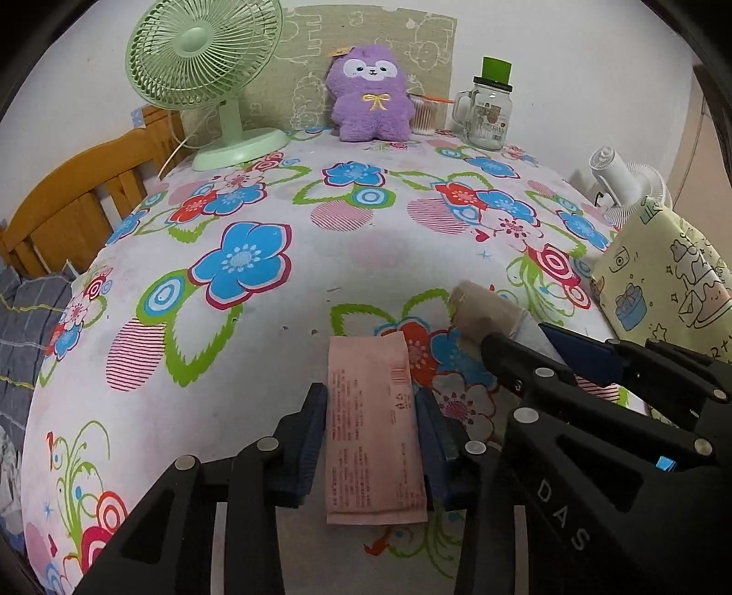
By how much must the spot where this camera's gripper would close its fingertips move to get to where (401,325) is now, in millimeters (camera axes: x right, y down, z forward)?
(19, -32, 26)

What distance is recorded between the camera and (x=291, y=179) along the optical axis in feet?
0.92

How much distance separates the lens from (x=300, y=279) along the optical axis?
177mm

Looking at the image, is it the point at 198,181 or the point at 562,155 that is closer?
the point at 198,181

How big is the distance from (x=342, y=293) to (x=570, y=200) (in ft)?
1.23

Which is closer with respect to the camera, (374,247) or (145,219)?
(374,247)

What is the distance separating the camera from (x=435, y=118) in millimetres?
417

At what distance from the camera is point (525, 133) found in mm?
501

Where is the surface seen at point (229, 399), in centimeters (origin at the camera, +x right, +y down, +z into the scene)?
(-6.9, 4.0, 12.4)

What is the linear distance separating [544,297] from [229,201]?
304 mm

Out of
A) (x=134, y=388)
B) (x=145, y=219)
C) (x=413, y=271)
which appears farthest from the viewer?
(x=145, y=219)

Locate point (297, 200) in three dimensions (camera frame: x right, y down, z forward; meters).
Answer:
(-0.068, -0.114, 0.247)

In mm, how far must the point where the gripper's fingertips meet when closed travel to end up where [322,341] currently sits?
38

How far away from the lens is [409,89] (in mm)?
422

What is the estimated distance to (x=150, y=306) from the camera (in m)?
0.16

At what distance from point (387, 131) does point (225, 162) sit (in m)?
0.25

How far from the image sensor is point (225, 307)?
16.1 centimetres

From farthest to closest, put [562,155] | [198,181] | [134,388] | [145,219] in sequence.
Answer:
[562,155] > [198,181] > [145,219] > [134,388]

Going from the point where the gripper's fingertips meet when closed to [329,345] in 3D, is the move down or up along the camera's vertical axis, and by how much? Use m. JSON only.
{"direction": "up", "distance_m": 0.022}

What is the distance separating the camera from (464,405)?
0.13 metres

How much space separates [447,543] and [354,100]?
505mm

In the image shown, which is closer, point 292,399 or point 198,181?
point 292,399

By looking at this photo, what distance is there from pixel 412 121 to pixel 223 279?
457mm

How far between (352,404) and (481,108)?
510 mm

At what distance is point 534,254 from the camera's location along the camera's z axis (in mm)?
207

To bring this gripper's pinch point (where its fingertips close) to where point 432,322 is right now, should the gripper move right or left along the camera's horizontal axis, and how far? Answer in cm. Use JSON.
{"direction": "right", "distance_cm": 3.7}

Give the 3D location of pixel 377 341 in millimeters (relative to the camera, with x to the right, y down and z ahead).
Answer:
(4, 11, 137)
